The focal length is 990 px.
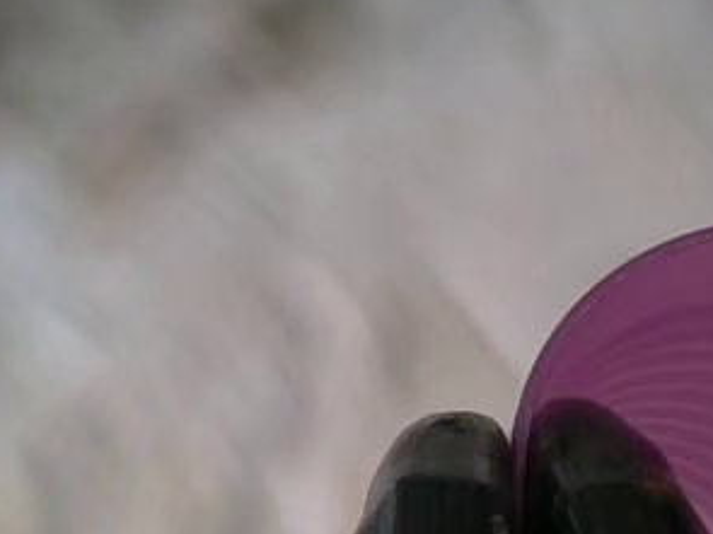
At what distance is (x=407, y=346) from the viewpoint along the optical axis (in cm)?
112.3

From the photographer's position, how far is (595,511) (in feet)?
0.225

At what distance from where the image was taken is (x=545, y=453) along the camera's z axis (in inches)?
3.15

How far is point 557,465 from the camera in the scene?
0.251ft
